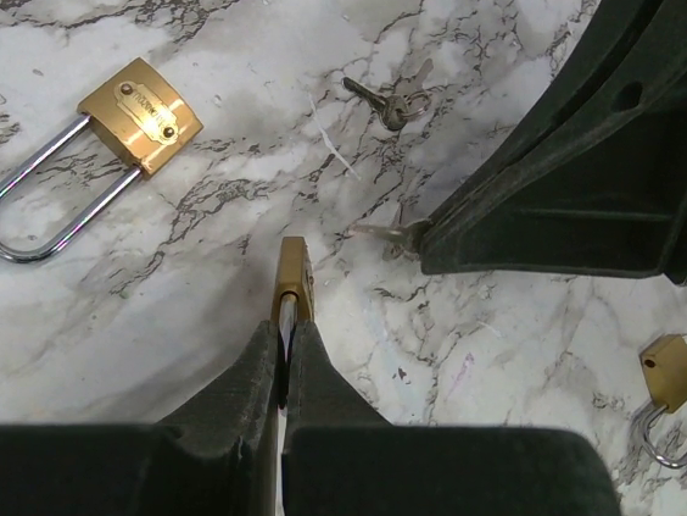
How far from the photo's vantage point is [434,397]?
0.227 meters

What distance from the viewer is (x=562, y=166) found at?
171 millimetres

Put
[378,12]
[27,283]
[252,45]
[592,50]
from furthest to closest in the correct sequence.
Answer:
1. [378,12]
2. [252,45]
3. [592,50]
4. [27,283]

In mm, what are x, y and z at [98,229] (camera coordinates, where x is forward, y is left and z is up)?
(161, 77, 9)

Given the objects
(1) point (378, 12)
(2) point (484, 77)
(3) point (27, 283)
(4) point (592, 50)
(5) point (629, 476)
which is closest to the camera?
(3) point (27, 283)

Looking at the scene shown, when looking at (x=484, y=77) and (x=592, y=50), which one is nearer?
(x=592, y=50)

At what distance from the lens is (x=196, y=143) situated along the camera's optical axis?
18.2cm

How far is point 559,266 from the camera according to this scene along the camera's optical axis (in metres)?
0.188

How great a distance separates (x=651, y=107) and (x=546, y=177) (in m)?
0.034

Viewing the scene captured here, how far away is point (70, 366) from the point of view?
0.499ft

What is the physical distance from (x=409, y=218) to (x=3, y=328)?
0.517 ft

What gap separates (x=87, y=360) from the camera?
155 mm

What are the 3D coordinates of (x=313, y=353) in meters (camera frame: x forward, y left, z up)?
(0.114, 0.007, -0.021)

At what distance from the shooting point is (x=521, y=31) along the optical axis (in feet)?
0.954

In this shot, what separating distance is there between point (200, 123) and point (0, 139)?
5.9 cm

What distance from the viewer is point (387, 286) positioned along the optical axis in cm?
22.0

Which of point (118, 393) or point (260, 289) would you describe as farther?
point (260, 289)

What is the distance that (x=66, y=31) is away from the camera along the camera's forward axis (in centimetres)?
16.3

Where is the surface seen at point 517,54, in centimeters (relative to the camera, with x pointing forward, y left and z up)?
(28.7, -9.2, 10.8)

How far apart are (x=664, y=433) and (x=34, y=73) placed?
36.7 cm

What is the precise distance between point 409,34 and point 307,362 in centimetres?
18.8

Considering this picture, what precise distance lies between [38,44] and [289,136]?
0.088 metres

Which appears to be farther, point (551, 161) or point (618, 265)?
point (618, 265)
